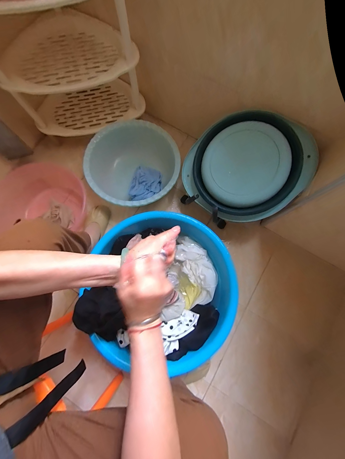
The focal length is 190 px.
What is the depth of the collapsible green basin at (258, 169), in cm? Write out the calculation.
Opposite edges: (181, 169), (317, 169)
Physical size ~ 45.9 cm
Size in pixels = 317 - 181 = 136 px
Depth = focal length * physical size / size in pixels = 190 * 45.9 / 136 = 64.1 cm
